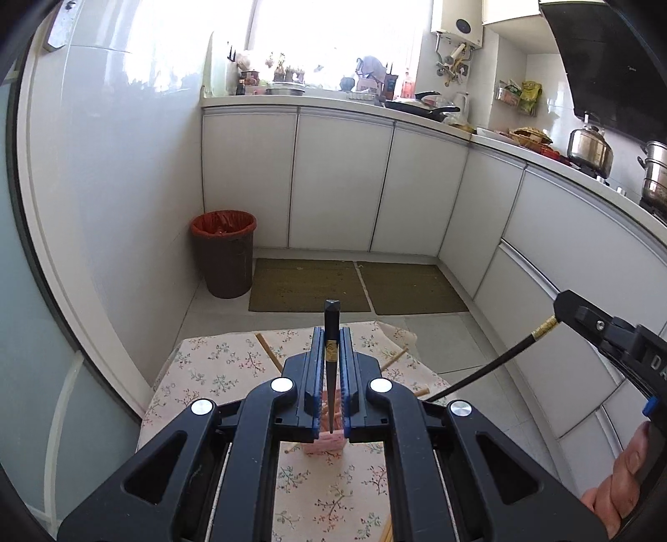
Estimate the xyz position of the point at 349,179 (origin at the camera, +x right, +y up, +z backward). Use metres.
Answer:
(0.070, 0.399, -1.048)

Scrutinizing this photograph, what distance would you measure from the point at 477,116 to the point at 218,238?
5.252ft

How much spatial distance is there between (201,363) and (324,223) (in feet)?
2.793

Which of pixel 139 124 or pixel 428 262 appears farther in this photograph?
pixel 428 262

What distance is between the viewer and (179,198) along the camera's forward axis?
756mm

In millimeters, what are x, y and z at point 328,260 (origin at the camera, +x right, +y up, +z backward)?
(-27, 62, -1312)

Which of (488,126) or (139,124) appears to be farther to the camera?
(488,126)

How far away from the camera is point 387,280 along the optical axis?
1.235 meters

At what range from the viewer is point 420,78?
4.014ft

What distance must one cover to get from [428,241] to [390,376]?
3.155 feet

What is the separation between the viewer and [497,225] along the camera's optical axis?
2.860 ft

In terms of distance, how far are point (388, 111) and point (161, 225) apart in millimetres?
937

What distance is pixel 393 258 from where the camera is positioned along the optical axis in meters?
1.343

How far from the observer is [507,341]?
0.796m

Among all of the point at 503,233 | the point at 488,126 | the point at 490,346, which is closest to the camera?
the point at 503,233

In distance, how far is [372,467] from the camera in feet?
1.064

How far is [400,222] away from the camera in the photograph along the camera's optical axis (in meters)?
1.201

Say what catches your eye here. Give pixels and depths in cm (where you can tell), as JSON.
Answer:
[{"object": "red liner", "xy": [224, 224], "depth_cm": 100.1}, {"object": "pink perforated holder", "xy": [325, 444], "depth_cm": 32.1}, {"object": "black chopstick", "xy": [332, 367]}]
